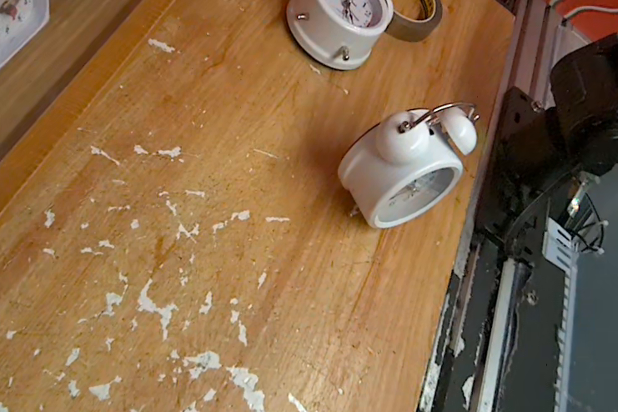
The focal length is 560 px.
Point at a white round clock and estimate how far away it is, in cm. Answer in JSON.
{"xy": [399, 172], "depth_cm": 38.4}
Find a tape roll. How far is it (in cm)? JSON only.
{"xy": [411, 29], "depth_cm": 57.5}
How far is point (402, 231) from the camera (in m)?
0.460
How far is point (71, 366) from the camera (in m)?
0.305
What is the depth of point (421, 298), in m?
0.437
